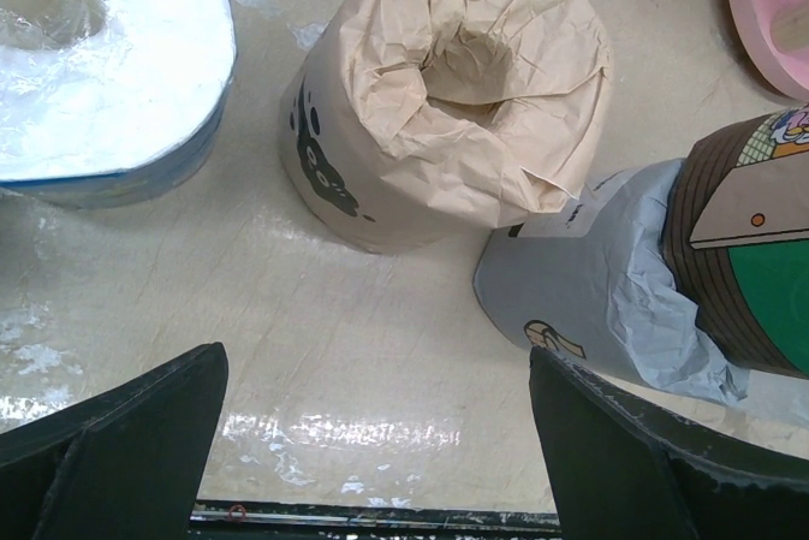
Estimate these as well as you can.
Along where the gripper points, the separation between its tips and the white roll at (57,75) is 0.058m.
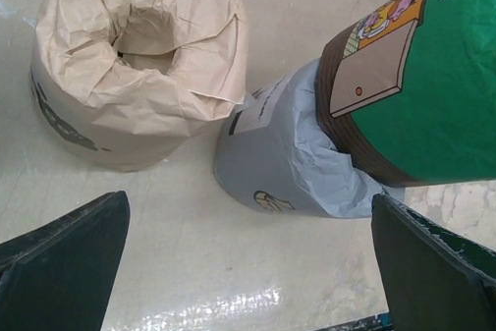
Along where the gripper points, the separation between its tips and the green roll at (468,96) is 0.047m.
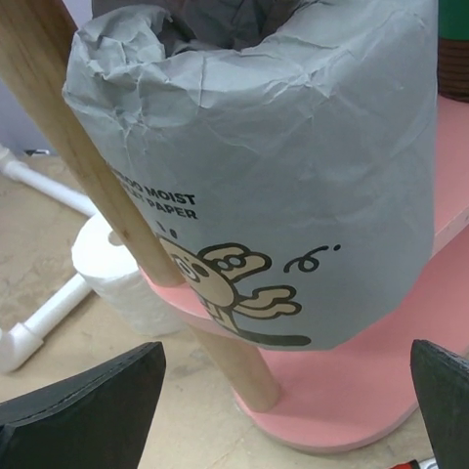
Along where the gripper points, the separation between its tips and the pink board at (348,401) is 0.072m.
